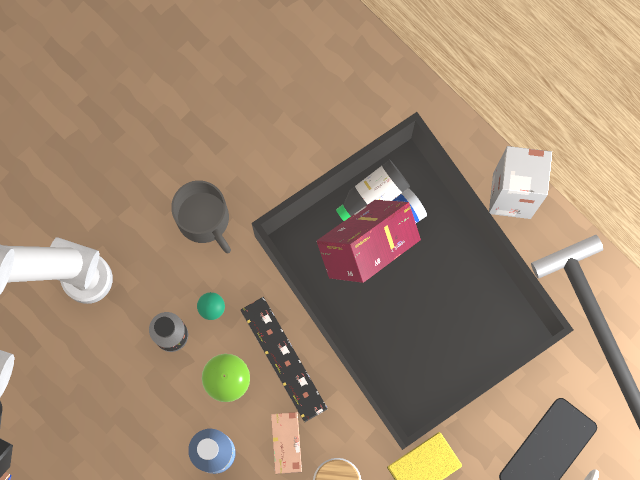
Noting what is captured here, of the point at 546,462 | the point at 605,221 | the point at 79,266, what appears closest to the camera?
the point at 79,266

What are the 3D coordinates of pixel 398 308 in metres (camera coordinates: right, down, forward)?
(0.121, 0.106, 2.451)

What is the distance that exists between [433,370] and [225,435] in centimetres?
34.5

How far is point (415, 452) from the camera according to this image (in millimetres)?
2386

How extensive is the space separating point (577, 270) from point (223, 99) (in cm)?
61.4

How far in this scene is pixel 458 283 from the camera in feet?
8.06

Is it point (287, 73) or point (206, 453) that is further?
point (287, 73)

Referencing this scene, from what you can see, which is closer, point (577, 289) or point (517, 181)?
point (517, 181)

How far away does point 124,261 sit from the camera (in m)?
2.47

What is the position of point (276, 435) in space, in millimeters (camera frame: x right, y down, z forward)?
(-65, 294, 2392)

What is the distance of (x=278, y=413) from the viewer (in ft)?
7.96

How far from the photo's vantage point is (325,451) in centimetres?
241.7

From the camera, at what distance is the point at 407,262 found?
2.46 meters

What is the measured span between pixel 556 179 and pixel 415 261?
2.784 feet

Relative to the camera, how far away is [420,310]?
8.038ft

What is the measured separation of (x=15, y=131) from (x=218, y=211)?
0.35 m

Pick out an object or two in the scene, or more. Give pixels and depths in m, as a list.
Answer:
- bottle (211, 451): 2.263 m
- box (520, 182): 2.289 m

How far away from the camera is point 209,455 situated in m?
2.26
